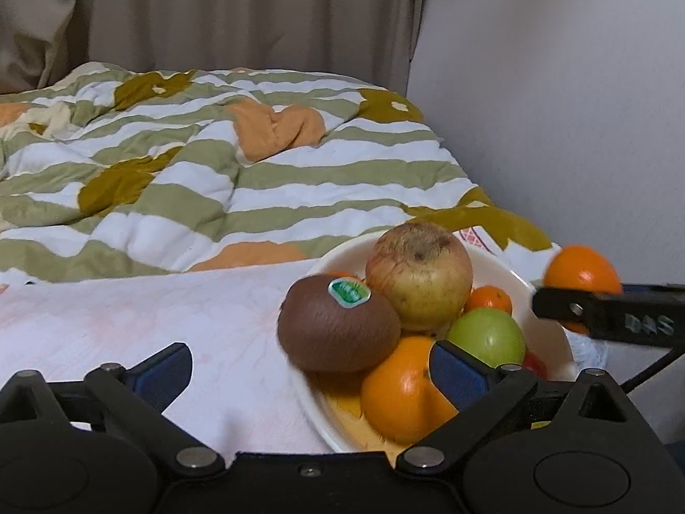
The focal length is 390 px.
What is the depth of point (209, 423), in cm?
20.4
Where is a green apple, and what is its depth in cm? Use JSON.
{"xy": [487, 333], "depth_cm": 21.1}
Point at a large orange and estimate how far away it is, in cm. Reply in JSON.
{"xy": [578, 268], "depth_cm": 18.5}
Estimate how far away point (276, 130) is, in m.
0.77
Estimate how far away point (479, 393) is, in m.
0.10
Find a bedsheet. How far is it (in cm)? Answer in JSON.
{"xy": [108, 172], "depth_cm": 62.1}
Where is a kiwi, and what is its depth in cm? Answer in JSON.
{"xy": [323, 336], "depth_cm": 18.3}
